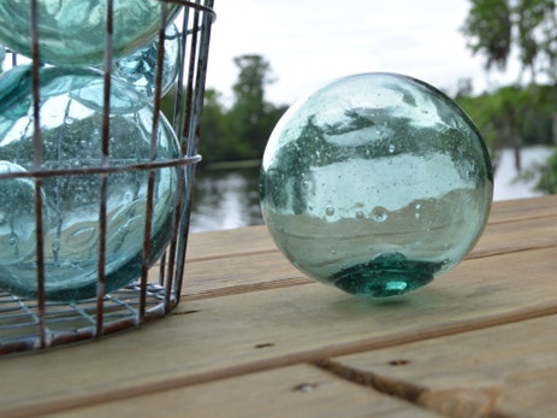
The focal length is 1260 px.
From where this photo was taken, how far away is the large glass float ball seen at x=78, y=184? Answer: roughly 649 mm
